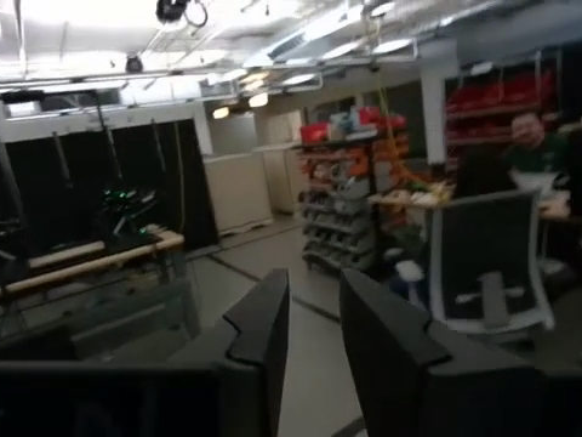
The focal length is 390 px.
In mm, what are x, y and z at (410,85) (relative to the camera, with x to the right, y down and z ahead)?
(1584, -1761, 5232)

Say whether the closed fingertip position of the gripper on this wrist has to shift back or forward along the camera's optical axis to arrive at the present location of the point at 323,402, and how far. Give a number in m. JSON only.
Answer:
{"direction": "forward", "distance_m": 1.946}

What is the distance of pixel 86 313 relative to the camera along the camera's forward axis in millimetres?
2263

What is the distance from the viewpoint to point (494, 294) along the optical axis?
1.635 metres

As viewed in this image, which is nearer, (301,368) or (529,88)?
(301,368)

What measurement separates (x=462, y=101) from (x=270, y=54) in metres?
2.535

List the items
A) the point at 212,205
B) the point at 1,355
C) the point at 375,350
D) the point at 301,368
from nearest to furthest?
the point at 375,350, the point at 1,355, the point at 301,368, the point at 212,205

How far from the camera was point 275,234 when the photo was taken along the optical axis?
5369 mm

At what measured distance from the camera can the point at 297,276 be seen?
3.845m

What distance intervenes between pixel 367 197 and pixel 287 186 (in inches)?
103.98

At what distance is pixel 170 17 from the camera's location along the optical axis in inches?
148.92

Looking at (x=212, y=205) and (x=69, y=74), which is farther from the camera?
(x=212, y=205)

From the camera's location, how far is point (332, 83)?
5542 mm

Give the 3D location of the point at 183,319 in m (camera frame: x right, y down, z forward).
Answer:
(-0.758, 0.715, 2.750)

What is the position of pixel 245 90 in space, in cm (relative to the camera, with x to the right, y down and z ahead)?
(-62.6, -175.7, 539.7)

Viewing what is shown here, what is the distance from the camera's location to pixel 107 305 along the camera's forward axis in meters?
2.346

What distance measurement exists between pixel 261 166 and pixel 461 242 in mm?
4194

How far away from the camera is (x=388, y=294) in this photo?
3.41 inches

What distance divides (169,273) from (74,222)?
0.983m

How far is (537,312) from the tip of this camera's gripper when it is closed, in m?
1.832

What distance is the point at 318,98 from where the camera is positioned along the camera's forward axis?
5633 millimetres

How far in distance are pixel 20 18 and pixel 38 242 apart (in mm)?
2082

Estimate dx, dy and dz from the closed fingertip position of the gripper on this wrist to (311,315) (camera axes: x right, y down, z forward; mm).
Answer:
(145, 722, 2909)

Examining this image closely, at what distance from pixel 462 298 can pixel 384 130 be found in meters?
1.846

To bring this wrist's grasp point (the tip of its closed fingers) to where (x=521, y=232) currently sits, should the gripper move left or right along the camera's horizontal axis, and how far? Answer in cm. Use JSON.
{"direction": "right", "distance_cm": 94.9}

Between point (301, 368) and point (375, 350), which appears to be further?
point (301, 368)

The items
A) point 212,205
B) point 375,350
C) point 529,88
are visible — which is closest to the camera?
point 375,350
